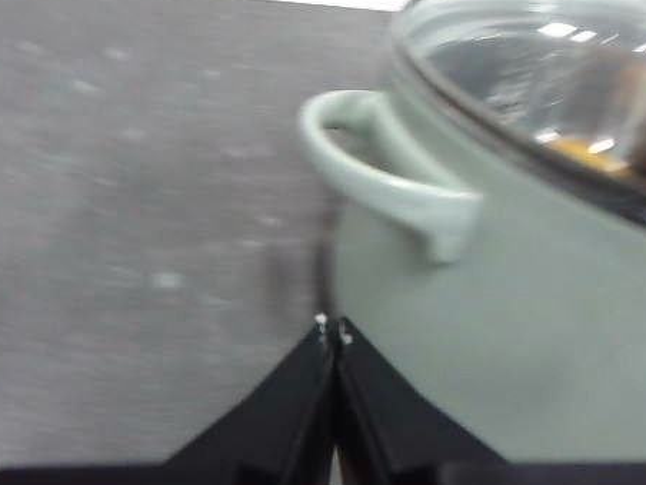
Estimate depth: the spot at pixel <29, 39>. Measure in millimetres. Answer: Somewhere near 526 millimetres.
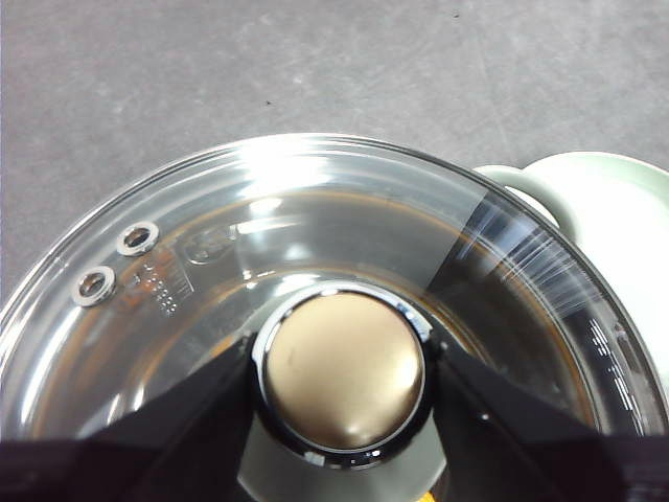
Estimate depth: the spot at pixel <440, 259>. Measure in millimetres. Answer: Somewhere near 189 millimetres.
